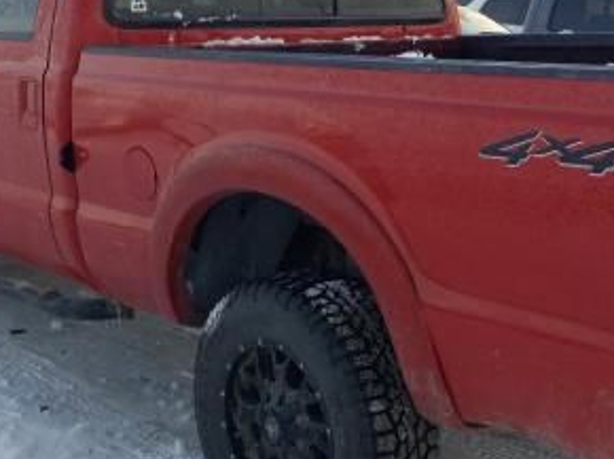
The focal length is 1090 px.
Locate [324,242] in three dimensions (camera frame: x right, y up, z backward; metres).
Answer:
(0.06, -0.04, -3.37)

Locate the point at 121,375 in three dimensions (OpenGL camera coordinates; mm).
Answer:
(-786, -622, -4733)

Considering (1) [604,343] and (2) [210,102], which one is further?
(2) [210,102]

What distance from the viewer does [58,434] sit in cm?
412

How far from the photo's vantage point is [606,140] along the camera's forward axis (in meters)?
2.21

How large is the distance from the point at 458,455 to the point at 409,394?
1.14 m

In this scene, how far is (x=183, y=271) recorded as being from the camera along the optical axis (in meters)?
3.58

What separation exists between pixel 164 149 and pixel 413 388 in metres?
1.18

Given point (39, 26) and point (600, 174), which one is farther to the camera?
point (39, 26)

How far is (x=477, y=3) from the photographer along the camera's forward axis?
47.2 feet

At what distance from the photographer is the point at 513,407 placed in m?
2.56

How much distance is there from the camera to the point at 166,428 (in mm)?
4178

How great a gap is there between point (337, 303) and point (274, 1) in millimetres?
1632

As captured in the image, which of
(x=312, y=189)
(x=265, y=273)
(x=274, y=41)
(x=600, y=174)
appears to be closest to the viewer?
(x=600, y=174)

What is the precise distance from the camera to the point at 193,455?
392cm

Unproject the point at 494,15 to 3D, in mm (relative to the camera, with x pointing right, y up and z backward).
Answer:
(2504, 2859, -14428)

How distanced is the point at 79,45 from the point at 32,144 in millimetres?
462

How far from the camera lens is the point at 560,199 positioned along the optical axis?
230 cm

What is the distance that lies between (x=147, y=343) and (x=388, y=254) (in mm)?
2635

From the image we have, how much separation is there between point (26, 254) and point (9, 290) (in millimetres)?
213

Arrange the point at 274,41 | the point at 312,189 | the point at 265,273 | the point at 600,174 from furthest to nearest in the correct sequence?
1. the point at 274,41
2. the point at 265,273
3. the point at 312,189
4. the point at 600,174

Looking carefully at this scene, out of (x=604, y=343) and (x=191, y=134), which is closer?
(x=604, y=343)

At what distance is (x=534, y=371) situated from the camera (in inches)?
97.0
